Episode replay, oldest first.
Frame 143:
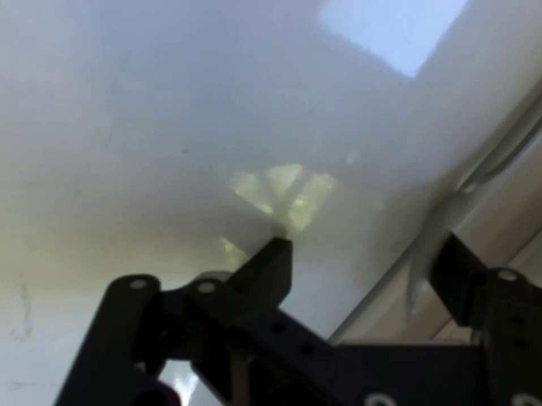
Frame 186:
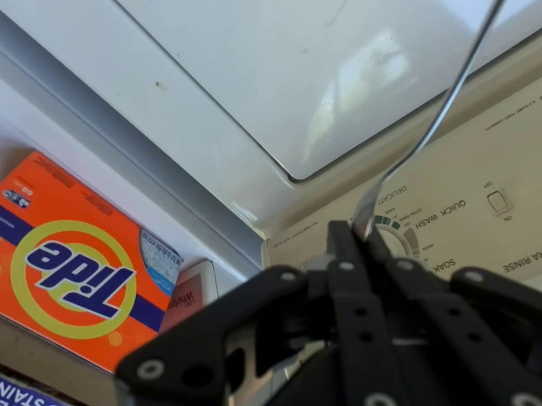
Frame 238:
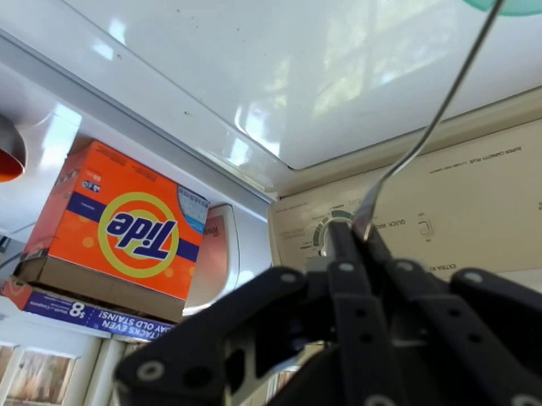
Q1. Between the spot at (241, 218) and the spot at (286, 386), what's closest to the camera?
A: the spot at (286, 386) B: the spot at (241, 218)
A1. A

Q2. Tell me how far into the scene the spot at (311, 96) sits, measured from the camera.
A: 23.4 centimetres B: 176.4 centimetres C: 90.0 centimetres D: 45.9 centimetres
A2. D

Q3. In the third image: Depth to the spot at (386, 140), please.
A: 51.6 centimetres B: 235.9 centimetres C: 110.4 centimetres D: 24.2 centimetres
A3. A

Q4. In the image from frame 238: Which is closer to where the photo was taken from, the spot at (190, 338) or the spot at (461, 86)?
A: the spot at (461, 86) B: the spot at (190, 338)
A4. B

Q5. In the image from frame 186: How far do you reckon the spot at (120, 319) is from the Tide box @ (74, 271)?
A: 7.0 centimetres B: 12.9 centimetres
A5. A

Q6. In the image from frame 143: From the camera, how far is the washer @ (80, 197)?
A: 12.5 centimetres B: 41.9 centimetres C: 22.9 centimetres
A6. A

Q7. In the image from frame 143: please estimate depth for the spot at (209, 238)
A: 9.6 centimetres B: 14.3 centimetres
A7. B

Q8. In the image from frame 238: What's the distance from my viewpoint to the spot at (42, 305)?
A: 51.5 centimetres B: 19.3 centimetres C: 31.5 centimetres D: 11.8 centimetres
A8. A

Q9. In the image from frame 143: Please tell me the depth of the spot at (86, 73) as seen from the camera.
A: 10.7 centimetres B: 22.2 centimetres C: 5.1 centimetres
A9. A

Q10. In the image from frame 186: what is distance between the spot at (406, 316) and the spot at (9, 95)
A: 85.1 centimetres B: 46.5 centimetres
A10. B

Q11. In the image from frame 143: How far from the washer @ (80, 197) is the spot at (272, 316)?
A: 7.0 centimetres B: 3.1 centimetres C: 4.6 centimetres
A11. A

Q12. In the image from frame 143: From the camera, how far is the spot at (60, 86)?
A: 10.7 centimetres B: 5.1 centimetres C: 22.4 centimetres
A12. A

